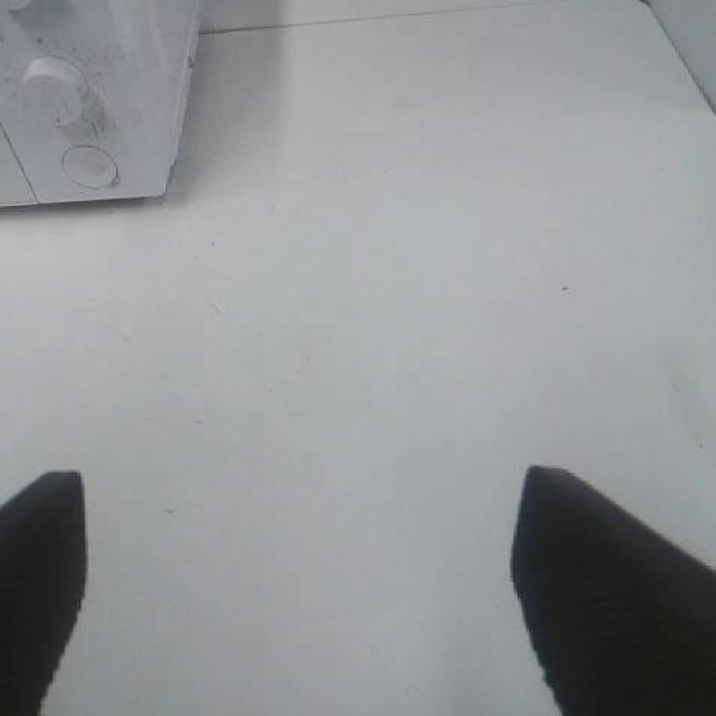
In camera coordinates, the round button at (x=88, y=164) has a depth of 50.3 centimetres.
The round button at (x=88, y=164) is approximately 3.6 centimetres in width.
